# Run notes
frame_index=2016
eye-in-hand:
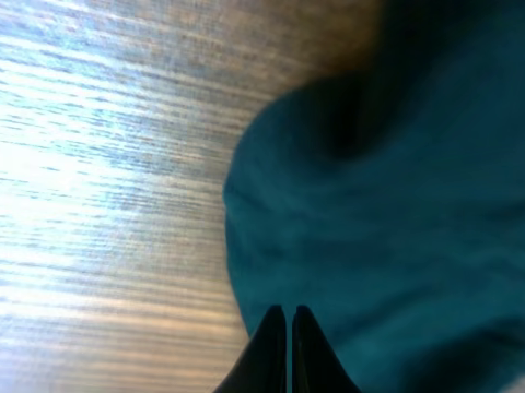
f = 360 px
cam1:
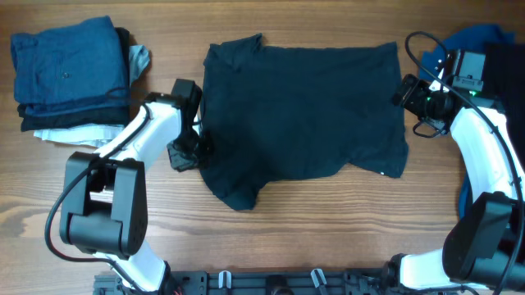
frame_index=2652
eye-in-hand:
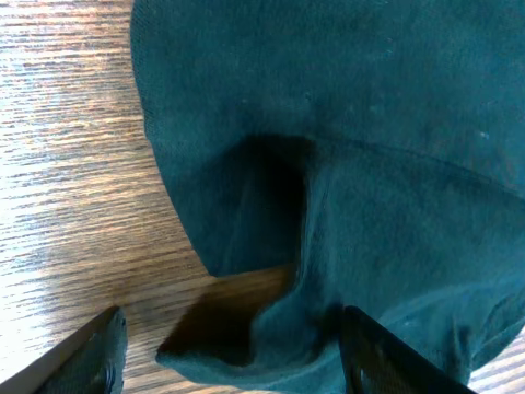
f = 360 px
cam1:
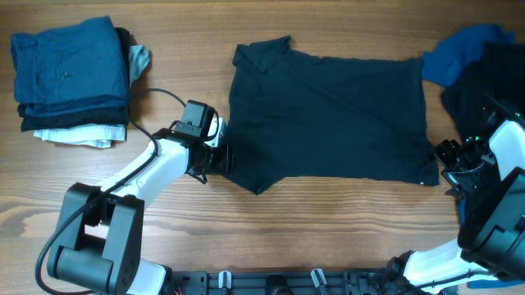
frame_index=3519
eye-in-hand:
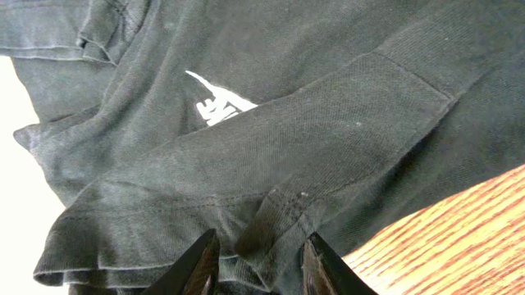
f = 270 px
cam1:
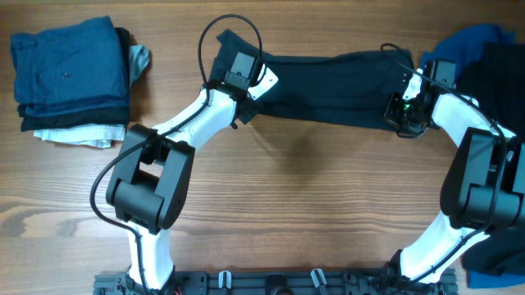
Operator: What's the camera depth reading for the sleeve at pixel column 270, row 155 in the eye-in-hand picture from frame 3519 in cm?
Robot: 11.2 cm
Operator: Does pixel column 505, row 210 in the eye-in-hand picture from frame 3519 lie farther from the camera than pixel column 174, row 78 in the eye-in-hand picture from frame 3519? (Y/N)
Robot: N
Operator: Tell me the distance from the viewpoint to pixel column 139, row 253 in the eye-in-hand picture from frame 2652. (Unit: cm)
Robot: 9.1 cm
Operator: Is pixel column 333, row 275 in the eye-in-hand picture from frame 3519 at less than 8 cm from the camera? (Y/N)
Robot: Y
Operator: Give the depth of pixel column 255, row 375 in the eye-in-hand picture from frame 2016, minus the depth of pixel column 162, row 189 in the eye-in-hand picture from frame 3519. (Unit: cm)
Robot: -6.0 cm
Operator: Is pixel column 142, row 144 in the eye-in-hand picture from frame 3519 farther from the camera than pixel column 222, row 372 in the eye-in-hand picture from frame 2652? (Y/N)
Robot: Y
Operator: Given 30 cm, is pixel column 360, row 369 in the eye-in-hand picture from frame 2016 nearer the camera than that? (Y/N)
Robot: Y
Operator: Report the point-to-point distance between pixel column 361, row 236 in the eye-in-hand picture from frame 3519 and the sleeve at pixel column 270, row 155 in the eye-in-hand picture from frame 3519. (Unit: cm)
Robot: 4.9 cm
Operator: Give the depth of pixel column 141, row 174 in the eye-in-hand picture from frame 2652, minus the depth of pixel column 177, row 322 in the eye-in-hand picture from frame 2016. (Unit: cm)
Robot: -3.9 cm
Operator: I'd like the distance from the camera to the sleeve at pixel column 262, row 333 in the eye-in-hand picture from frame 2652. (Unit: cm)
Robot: 11.0 cm
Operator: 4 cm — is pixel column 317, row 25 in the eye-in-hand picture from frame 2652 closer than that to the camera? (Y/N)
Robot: N
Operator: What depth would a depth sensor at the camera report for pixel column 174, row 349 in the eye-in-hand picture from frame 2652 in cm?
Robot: 10.3 cm
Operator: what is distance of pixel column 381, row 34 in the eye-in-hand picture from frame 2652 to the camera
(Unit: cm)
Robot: 9.7 cm
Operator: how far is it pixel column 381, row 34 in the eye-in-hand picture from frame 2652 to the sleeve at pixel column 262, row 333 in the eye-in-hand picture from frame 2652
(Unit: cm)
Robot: 9.2 cm
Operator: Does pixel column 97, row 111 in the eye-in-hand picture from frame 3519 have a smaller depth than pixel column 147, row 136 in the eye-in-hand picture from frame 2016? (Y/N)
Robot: N
